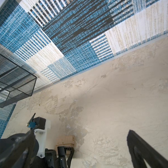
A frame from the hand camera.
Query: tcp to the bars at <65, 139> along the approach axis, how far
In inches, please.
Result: approx. 6.0 in
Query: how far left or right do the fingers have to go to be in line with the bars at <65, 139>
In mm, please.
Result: 53 mm to the left
